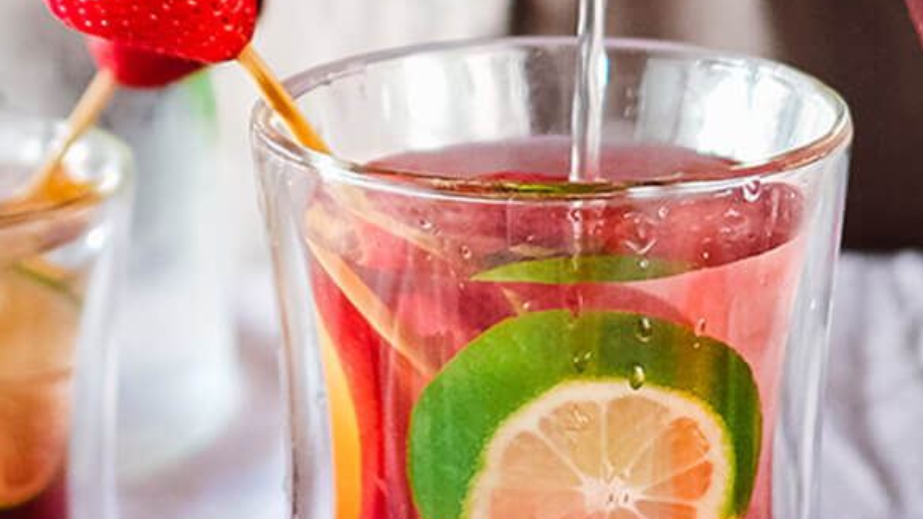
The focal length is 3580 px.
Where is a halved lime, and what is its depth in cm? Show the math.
Position in the image: (584, 451)
Opposite edges: (407, 473), (759, 434)
Size in the image = √((759 − 407)² + (473 − 434)²) = 354 px
Physical size ≈ 4.9 cm
Depth = focal length × physical size ÷ size in the image = 3580 × 4.9 ÷ 354 = 49.6 cm
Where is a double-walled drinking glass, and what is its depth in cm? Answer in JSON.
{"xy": [558, 456], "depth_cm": 49.0}
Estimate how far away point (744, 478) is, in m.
0.51
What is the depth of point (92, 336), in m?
0.59
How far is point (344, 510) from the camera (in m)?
0.52
